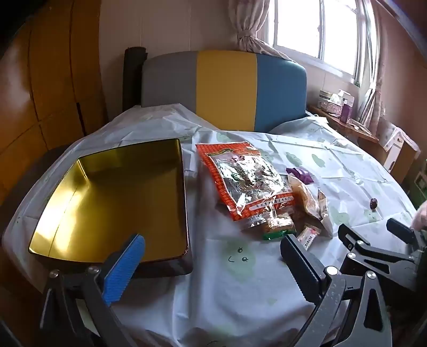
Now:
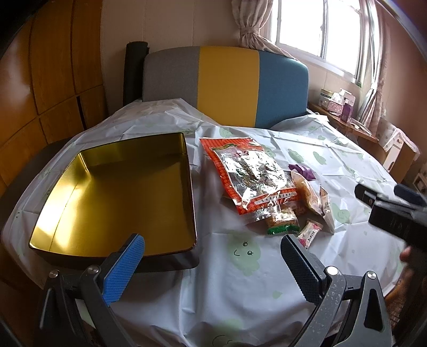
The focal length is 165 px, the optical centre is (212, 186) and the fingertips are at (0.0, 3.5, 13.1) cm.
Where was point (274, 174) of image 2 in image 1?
[270, 178]
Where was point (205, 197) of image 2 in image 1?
[200, 203]
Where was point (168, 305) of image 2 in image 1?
[161, 311]
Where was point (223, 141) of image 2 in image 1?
[219, 146]
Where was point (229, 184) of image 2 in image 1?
[224, 190]
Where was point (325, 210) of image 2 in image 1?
[323, 214]
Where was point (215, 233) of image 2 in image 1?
[210, 239]
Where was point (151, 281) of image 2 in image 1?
[145, 287]
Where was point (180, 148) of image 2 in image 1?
[176, 154]
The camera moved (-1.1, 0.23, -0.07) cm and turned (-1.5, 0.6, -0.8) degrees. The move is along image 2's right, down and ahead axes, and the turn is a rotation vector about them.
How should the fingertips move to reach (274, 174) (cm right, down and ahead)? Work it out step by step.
In image 1: (270, 178)
Lens distortion: small
Corrected for the turn = (270, 178) rotated by (1.5, -0.6, 0.8) degrees = (268, 174)
Disparity in x = 268 - 274 = -6 px, too small to triangulate
Depth ≈ 27.3 cm
Right of the camera ≈ 10.8 cm
Down from the camera ≈ -2.1 cm
Offset = (right, down, depth) - fingertips = (10.8, -2.1, 27.3) - (0.0, 3.5, 13.1) = (10.8, -5.6, 14.2) cm
Between the fingers? no
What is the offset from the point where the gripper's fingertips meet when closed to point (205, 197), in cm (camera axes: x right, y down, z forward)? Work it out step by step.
In image 1: (200, 203)
Lens distortion: small
Corrected for the turn = (200, 203) rotated by (1.5, -0.6, 0.8) degrees = (198, 198)
Disparity in x = 198 - 205 = -7 px, too small to triangulate
Depth ≈ 27.7 cm
Right of the camera = (x - centre x) * depth / focal length = (205 - 212) * 27.7 / 165 = -1.2 cm
Down from the camera = (y - centre y) * depth / focal length = (197 - 186) * 27.7 / 165 = 1.8 cm
Offset = (right, down, depth) - fingertips = (-1.2, 1.8, 27.7) - (0.0, 3.5, 13.1) = (-1.2, -1.7, 14.6) cm
Between the fingers? no
